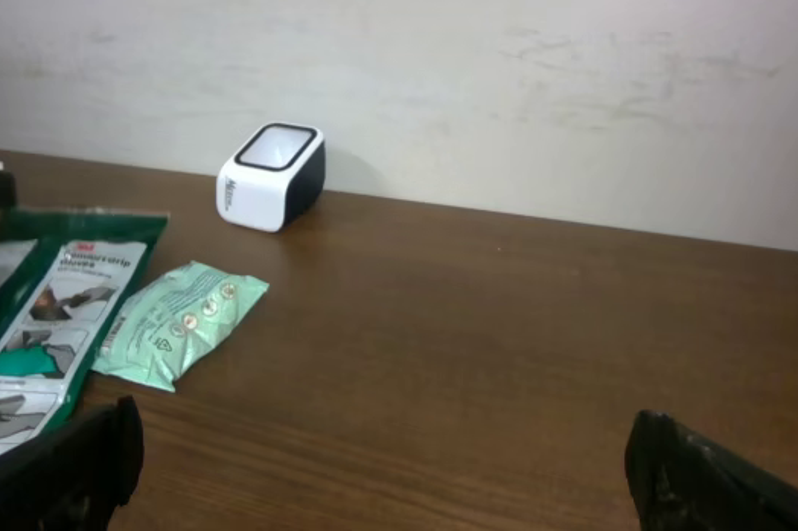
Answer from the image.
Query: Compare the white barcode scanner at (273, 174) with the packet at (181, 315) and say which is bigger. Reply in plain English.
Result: The white barcode scanner, by longest dimension.
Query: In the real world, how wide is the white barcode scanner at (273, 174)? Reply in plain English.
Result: 102 millimetres
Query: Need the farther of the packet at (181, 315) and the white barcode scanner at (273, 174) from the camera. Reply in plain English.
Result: The white barcode scanner sits farther back.
